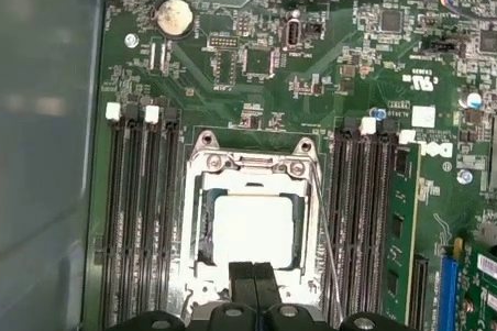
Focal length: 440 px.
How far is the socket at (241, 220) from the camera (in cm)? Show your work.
Physical span ≈ 8.0 cm
Endpoints: (184, 216), (327, 226)
Span in the image = √((327 − 184)² + (226 − 216)²) = 143 px
Depth = focal length × physical span ÷ span in the image = 440 × 8.0 ÷ 143 = 24.6 cm
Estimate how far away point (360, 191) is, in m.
0.243
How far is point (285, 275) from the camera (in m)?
0.238
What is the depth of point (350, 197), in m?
0.243
